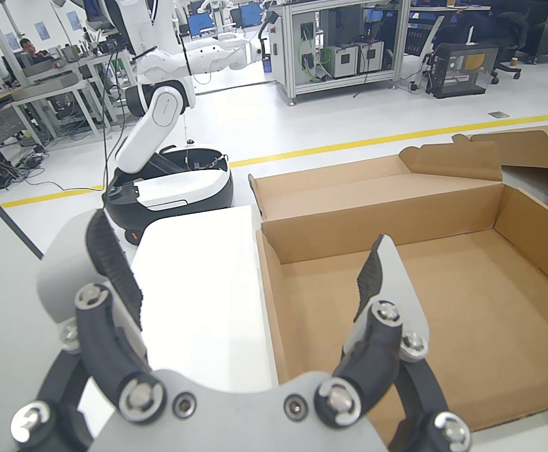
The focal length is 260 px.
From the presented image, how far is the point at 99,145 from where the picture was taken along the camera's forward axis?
2.647 metres

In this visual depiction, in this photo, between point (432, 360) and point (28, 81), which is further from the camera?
point (28, 81)

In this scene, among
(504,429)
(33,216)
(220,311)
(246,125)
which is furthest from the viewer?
(246,125)

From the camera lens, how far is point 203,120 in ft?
9.179

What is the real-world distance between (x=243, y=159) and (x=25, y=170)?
250.3 cm

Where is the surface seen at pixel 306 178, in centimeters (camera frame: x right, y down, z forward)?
(6.6, -9.8, 55.3)

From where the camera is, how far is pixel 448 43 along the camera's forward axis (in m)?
2.489

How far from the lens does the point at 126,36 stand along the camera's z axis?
834 mm

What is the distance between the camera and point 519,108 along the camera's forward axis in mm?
2311

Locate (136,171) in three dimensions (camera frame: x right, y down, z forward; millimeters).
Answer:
(-721, -289, 1302)

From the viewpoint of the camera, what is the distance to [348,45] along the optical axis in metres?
2.733

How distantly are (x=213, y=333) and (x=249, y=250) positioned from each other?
0.134 m

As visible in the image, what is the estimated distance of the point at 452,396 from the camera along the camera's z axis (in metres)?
0.231

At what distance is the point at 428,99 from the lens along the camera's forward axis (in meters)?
2.595

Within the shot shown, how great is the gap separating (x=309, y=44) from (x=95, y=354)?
320.3 centimetres

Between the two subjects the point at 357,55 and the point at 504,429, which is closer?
the point at 504,429

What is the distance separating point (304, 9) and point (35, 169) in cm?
316.5

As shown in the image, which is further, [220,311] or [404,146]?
[404,146]

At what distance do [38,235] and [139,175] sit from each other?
3.366 ft

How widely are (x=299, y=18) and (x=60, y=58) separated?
2.950 m

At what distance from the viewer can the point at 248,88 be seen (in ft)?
11.485

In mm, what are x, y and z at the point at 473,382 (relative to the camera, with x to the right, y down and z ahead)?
(174, 136, 237)

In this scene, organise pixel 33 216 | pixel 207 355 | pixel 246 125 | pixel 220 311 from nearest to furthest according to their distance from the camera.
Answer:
1. pixel 207 355
2. pixel 220 311
3. pixel 33 216
4. pixel 246 125
